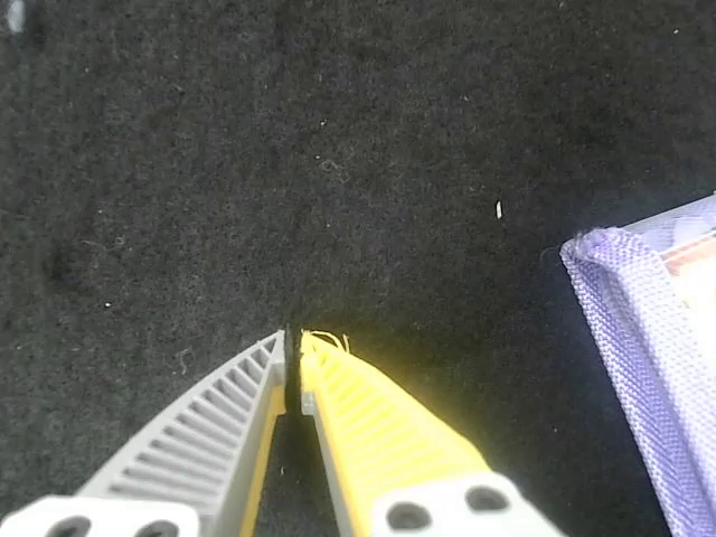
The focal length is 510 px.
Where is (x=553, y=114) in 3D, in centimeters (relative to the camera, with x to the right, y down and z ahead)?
(6.4, -4.6, 15.8)

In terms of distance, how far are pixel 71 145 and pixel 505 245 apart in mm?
137

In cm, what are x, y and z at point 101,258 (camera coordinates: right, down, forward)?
(-7.4, -0.1, 15.5)

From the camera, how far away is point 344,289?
0.510 feet

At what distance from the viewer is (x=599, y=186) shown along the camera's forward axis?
0.157 metres

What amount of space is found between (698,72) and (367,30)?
0.341ft

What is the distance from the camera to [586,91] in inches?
6.25

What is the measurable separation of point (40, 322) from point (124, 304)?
0.025m

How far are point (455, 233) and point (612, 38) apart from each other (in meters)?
0.079

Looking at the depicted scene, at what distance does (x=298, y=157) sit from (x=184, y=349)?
68mm

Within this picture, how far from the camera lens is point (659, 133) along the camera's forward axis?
0.158m

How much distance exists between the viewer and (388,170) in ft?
0.516

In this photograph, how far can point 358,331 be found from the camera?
0.155m

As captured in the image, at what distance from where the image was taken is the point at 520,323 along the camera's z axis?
15.5 centimetres

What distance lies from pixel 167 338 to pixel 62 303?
1.31 inches

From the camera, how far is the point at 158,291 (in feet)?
0.508

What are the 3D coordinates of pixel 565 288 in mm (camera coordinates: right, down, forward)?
(67, 8, 156)

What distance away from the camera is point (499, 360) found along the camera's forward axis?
0.155m
